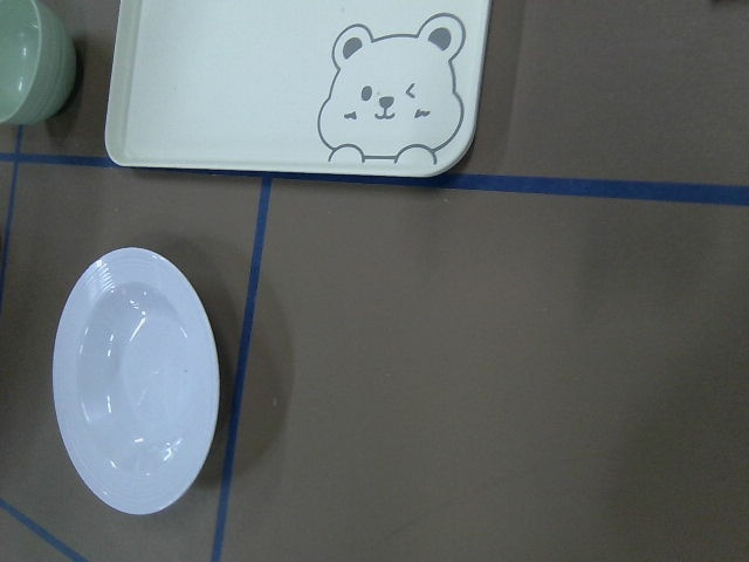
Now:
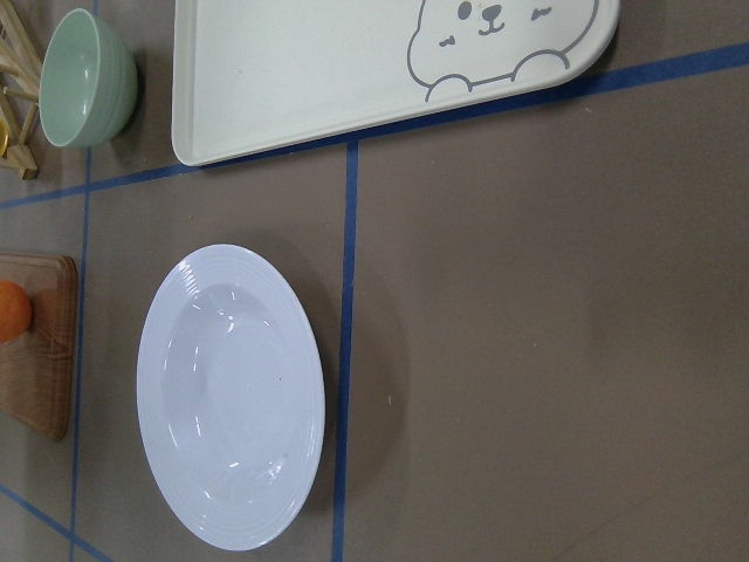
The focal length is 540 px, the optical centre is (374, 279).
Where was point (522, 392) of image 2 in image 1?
[374, 411]
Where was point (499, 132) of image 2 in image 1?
[381, 201]
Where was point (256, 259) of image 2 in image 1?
[170, 267]
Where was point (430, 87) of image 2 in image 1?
[333, 149]
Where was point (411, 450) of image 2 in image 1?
[287, 444]
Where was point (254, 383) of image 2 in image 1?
[162, 371]
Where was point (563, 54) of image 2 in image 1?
[433, 152]
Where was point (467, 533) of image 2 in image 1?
[322, 513]
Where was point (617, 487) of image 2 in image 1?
[430, 490]
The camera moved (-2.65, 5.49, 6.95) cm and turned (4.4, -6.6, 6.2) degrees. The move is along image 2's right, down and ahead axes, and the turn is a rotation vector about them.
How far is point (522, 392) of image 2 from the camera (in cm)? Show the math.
Match in image 1: (374, 411)
Lens distortion: small
With the camera's turn undone = (374, 411) rotated by (-4.4, 6.6, -6.2) degrees = (454, 453)
Shift in x = 454 - 522 = -68 px
Pixels from centre = 454 - 374 = 80 px
Depth = (focal length · move right - pixels from centre · move ahead) / shift = (540 · (-2.65) - 80 · 6.95) / (-68) = (-1431 - 556) / (-68) = -1987 / (-68) = 29.2 cm
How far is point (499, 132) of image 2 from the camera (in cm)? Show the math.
Match in image 1: (381, 201)
Lens distortion: small
With the camera's turn undone = (381, 201) rotated by (-4.4, 6.6, -6.2) degrees = (437, 239)
Shift in y = 239 - 132 = 107 px
Pixels from centre = 239 - 279 = -40 px
Depth = (focal length · move down - pixels from centre · move ahead) / shift = (540 · 5.49 - (-40) · 6.95) / 107 = (2964.6 - (-278)) / 107 = 3242.6 / 107 = 30.3 cm
